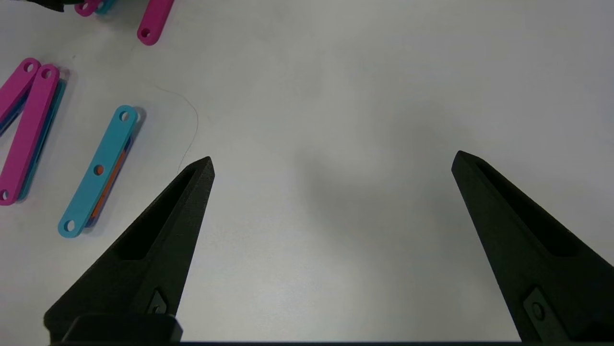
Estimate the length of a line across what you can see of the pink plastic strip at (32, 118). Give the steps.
Real size ≈ 12.8 cm
Endpoints: (2, 205), (52, 65)
Size in pixels = √((52 - 2)² + (205 - 65)²) = 149 px
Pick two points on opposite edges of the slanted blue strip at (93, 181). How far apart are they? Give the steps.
Real size ≈ 11.8 cm
Endpoints: (65, 237), (131, 107)
Size in pixels = √((131 - 65)² + (237 - 107)²) = 146 px
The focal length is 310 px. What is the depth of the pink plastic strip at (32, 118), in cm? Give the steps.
Distance = focal length · real size / size in pixels = 310 · 12.8 / 149 = 26.6 cm
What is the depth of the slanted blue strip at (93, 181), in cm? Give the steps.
Distance = focal length · real size / size in pixels = 310 · 11.8 / 146 = 25.1 cm
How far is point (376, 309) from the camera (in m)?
0.230
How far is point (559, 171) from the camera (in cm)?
23.5
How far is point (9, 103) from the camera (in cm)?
27.8
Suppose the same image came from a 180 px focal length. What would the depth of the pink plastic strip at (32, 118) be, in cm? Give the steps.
Distance = focal length · real size / size in pixels = 180 · 12.8 / 149 = 15.5 cm
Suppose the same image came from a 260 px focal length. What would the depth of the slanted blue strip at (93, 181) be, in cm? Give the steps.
Distance = focal length · real size / size in pixels = 260 · 11.8 / 146 = 21.0 cm
